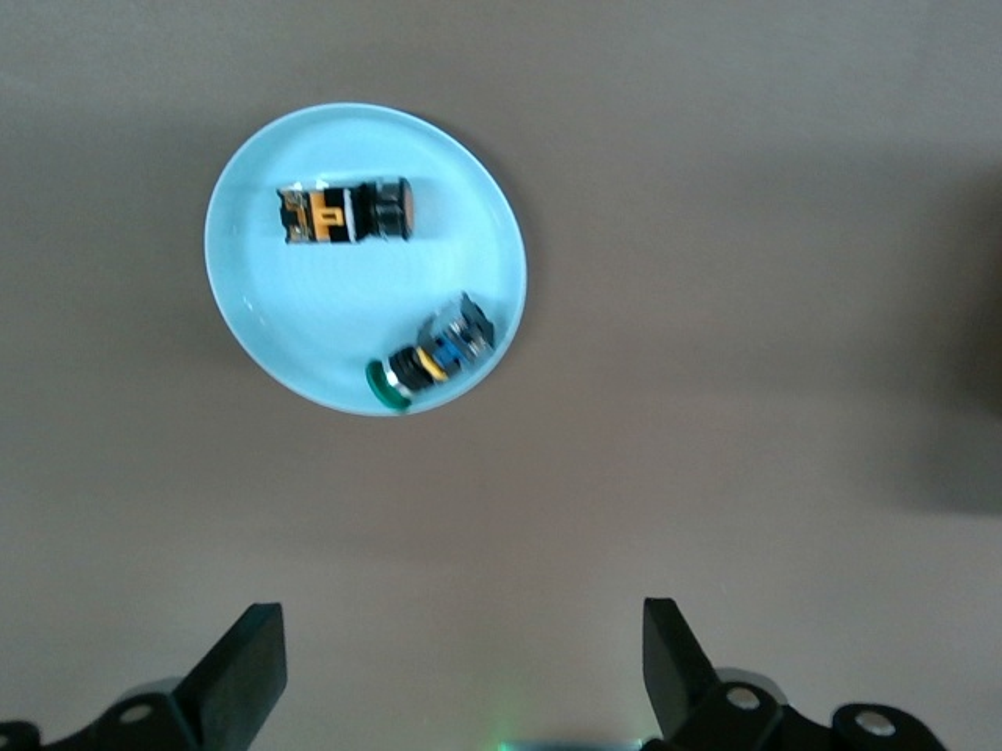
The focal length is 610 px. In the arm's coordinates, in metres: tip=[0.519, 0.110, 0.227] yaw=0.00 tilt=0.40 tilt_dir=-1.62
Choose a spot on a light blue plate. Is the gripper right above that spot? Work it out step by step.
Light blue plate: pixel (315, 312)
Spot straight below the gripper: (495, 304)
Gap right in the image: about -0.112 m
Gap up in the image: about -0.004 m
Image right, in the arm's axes = (cos(yaw), sin(yaw)) = (cos(0.00), sin(0.00)) = (1.000, 0.000)
Image up, in the arm's axes = (-sin(yaw), cos(yaw)) = (0.000, 1.000)
Move = gap right * image right + gap up * image up = -0.112 * (1.000, 0.000) + (-0.004) * (0.000, 1.000) = (-0.112, -0.004) m
Target = tip + move = (0.519, 0.110) + (-0.112, -0.004) = (0.407, 0.106) m
Length of the move = sqrt((-0.112)^2 + (-0.004)^2) = 0.112 m
Lined up (within 0.02 m)? 0.112 >= 0.02, so no
